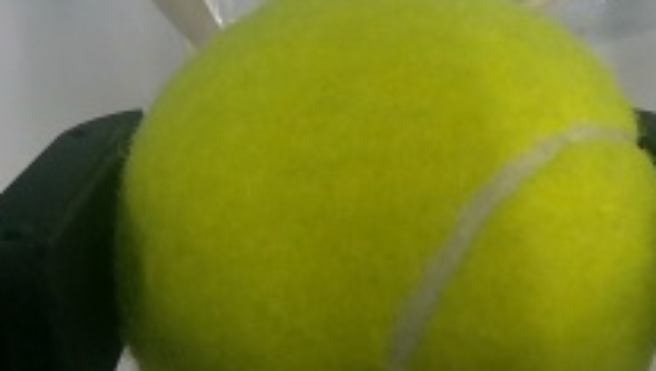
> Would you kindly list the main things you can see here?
A tennis ball and dark gripper jaws.
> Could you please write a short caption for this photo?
A close-up of a fuzzy yellow-green tennis ball with dark gripper parts at its sides.
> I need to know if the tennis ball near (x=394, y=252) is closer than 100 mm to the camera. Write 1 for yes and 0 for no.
1
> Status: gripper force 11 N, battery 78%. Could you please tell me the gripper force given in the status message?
11 N
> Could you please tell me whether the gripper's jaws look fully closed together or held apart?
The jaws are held apart, with one on each side of the view.
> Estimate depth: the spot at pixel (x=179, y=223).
The z-distance from the camera to the spot at pixel (x=179, y=223) is 73 mm.
